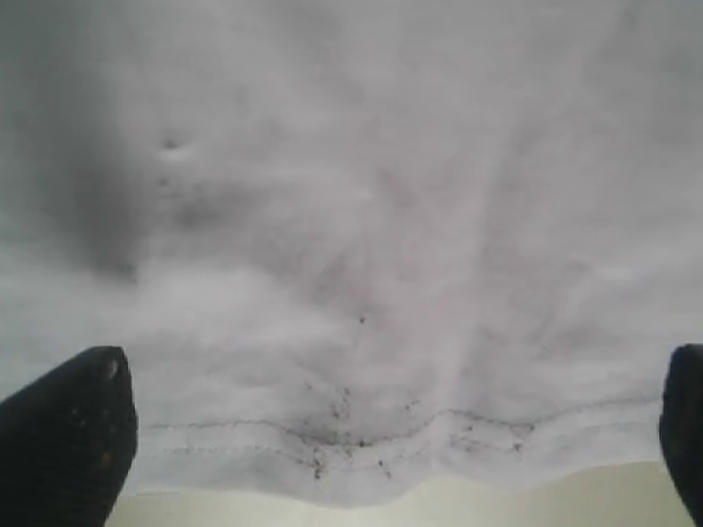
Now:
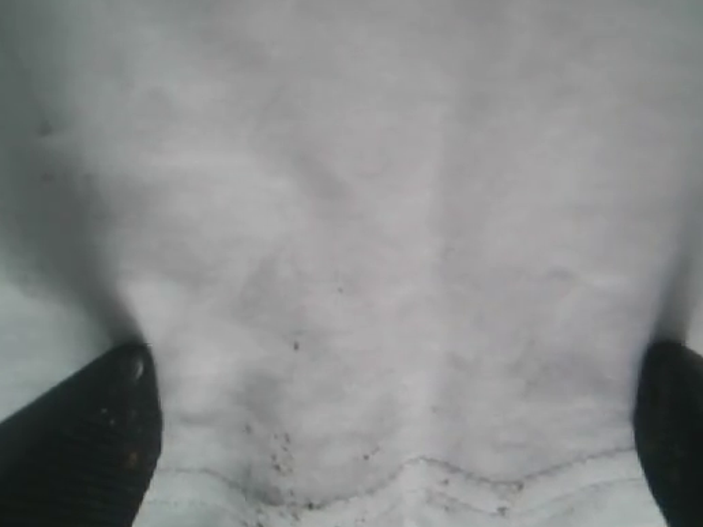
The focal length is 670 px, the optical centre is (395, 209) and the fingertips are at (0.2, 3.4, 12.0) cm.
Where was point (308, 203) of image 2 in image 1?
[379, 208]
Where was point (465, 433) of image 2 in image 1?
[490, 389]
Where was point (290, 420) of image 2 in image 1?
[351, 377]
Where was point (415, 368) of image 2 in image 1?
[452, 338]
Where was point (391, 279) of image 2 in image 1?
[441, 269]
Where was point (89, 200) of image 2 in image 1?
[198, 203]
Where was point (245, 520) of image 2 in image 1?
[301, 458]
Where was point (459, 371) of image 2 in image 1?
[489, 340]
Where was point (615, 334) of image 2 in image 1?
[619, 313]
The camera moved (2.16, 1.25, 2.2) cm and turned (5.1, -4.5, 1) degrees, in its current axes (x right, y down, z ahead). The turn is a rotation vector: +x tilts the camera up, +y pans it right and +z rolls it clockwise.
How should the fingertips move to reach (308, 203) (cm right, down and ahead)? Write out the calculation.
Match in image 1: (379, 208)
Lens distortion: small
Corrected for the turn = (379, 208) rotated by (-5.1, 4.5, -1) degrees = (432, 268)
Disparity in x = 432 - 308 = 124 px
Pixels from centre = 432 - 395 = 37 px
Depth = (focal length * move right - pixels from centre * move ahead) / disparity = (670 * 2.16 - 37 * 2.2) / 124 = (1447.2 - 81.4) / 124 = 1365.8 / 124 = 11.0 cm
Right of the camera = (x - centre x) * depth / focal length = (308 - 395) * 11.0 / 670 = -1.4 cm
Down from the camera = (y - centre y) * depth / focal length = (203 - 209) * 11.0 / 670 = -0.1 cm
From the fingertips = (right, down, depth) - fingertips = (-1.4, -0.1, 11.0) - (0.2, 3.4, 12.0) = (-1.6, -3.5, -1.0) cm
Is that point where the fingertips would close? no
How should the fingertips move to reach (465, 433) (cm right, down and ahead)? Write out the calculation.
Match in image 1: (490, 389)
Lens distortion: small
Corrected for the turn = (490, 389) rotated by (-5.1, 4.5, -1) degrees = (552, 456)
Disparity in x = 552 - 465 = 87 px
Pixels from centre = 552 - 395 = 157 px
Depth = (focal length * move right - pixels from centre * move ahead) / disparity = (670 * 2.16 - 157 * 2.2) / 87 = (1447.2 - 345.4) / 87 = 1101.8 / 87 = 12.7 cm
Right of the camera = (x - centre x) * depth / focal length = (465 - 395) * 12.7 / 670 = 1.3 cm
Down from the camera = (y - centre y) * depth / focal length = (433 - 209) * 12.7 / 670 = 4.2 cm
From the fingertips = (right, down, depth) - fingertips = (1.3, 4.2, 12.7) - (0.2, 3.4, 12.0) = (1.1, 0.8, 0.7) cm
Is that point where the fingertips would close? yes
